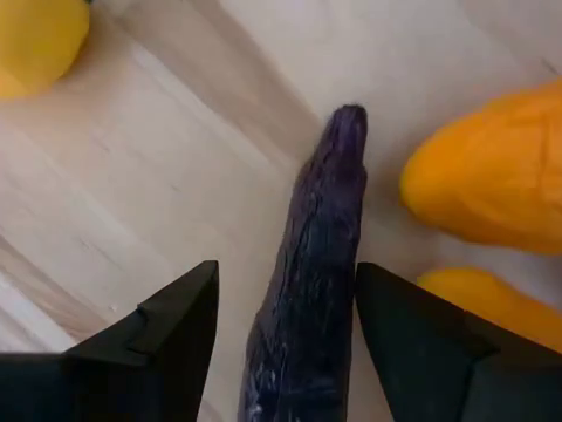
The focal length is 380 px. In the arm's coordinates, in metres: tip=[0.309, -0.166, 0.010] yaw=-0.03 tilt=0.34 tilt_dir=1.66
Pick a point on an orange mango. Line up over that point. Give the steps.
Orange mango: pixel (527, 176)
Spot straight below the gripper: (294, 280)
Offset right in the picture ≈ 0.049 m
Offset up in the picture ≈ 0.027 m
Picture right, in the arm's axes = (cos(yaw), sin(yaw)) = (cos(-0.03), sin(-0.03)) = (1.000, -0.030)
Picture up, in the arm's axes = (-sin(yaw), cos(yaw)) = (0.030, 1.000)
Move = offset right × picture right + offset up × picture up = 0.049 × (1.000, -0.030) + 0.027 × (0.030, 1.000) = (0.050, 0.026) m
Target = tip + move = (0.309, -0.166) + (0.050, 0.026) = (0.359, -0.140) m
Length of the move = √(0.050² + 0.026²) = 0.056 m
Lined up before moving (within 0.02 m)? 0.056 ≥ 0.02, so no
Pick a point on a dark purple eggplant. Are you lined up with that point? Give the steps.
Dark purple eggplant: pixel (334, 186)
Spot straight below the gripper: (294, 280)
Offset right in the picture ≈ 0.010 m
Offset up in the picture ≈ 0.026 m
Picture right, in the arm's axes = (cos(yaw), sin(yaw)) = (cos(-0.03), sin(-0.03)) = (1.000, -0.030)
Picture up, in the arm's axes = (-sin(yaw), cos(yaw)) = (0.030, 1.000)
Move = offset right × picture right + offset up × picture up = 0.010 × (1.000, -0.030) + 0.026 × (0.030, 1.000) = (0.011, 0.026) m
Target = tip + move = (0.309, -0.166) + (0.011, 0.026) = (0.320, -0.140) m
Length of the move = √(0.011² + 0.026²) = 0.028 m
Lined up (within 0.02 m)? 0.028 ≥ 0.02, so no
